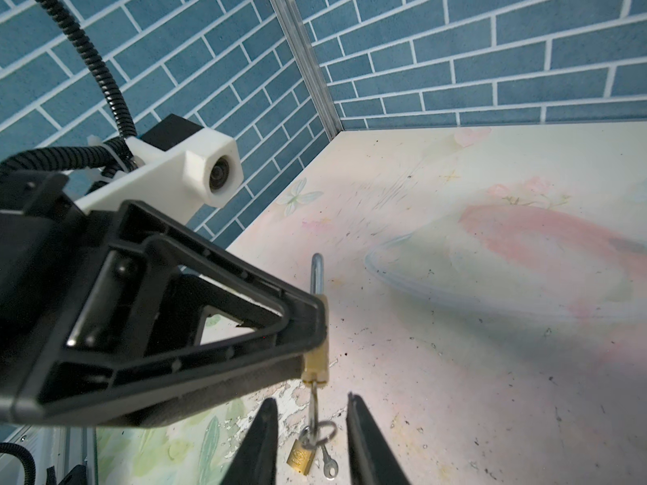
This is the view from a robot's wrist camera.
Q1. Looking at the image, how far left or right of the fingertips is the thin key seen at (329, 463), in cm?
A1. Right 2.1 cm.

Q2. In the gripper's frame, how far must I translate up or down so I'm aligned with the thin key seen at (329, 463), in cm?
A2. Down 17.5 cm.

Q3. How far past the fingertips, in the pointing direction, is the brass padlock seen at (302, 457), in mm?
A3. Roughly 81 mm.

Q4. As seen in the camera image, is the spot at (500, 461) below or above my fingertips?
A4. Below.

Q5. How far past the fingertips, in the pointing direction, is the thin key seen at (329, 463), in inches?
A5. Roughly 3.0 in.

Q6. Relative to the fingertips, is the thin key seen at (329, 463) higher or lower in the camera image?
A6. Lower.

